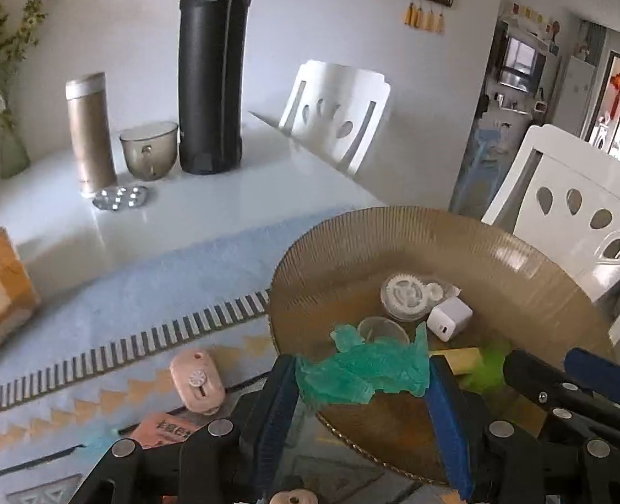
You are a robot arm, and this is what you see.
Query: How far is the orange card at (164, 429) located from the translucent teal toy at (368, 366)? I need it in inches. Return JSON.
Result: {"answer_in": 6}
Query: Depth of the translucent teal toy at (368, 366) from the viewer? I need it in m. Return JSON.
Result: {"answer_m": 0.11}
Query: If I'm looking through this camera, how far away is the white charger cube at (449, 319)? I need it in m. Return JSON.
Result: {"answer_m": 0.26}
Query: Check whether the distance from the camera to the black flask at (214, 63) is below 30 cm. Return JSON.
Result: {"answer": false}
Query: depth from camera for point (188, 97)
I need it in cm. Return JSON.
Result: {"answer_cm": 46}
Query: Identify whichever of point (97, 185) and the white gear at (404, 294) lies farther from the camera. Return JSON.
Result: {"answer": "point (97, 185)"}
